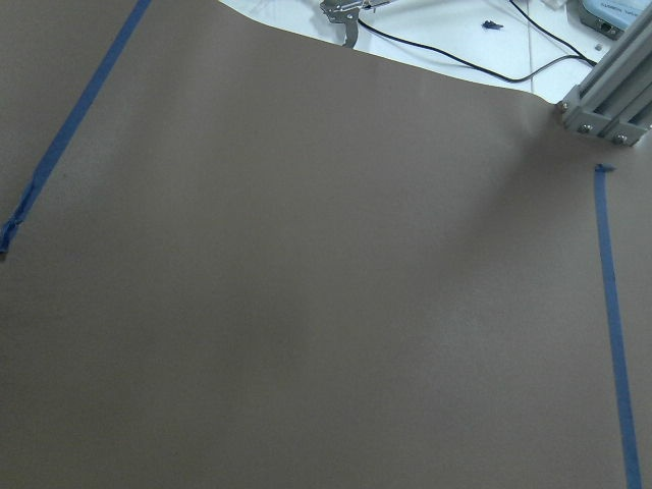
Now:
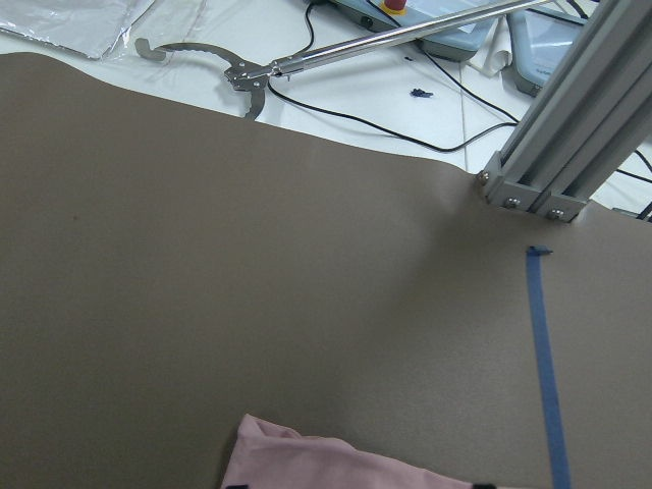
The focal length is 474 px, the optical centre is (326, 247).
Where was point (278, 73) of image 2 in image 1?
[368, 6]
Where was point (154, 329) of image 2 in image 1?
[325, 215]
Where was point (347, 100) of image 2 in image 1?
[426, 31]
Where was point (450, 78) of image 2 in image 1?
[519, 11]
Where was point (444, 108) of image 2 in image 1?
[513, 40]
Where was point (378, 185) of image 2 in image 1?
[476, 112]
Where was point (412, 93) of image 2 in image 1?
[483, 25]
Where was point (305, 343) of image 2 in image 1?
[430, 230]
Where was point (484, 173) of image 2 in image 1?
[563, 103]
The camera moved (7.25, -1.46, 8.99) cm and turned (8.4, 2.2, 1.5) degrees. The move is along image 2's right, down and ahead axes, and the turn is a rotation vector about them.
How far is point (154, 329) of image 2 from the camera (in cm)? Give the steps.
Match in image 1: (325, 215)
Lens distortion: small
Corrected for the turn = (325, 215) rotated by (-8.4, -2.2, -1.5) degrees = (307, 285)
Disparity in x = 307 - 154 = 153 px
Pixels from centre = 307 - 326 = -19 px
Depth = (focal length × move right - pixels from centre × move ahead) / disparity = (474 × 7.25 - (-19) × 8.99) / 153 = (3436.5 - (-170.81)) / 153 = 3607.31 / 153 = 23.6 cm
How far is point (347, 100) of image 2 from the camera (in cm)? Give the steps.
Match in image 1: (426, 31)
Lens distortion: small
Corrected for the turn = (426, 31) rotated by (-8.4, -2.2, -1.5) degrees = (398, 109)
Disparity in x = 398 - 347 = 51 px
Pixels from centre = 398 - 326 = 72 px
Depth = (focal length × move right - pixels from centre × move ahead) / disparity = (474 × 7.25 - 72 × 8.99) / 51 = (3436.5 - 647.28) / 51 = 2789.22 / 51 = 54.7 cm
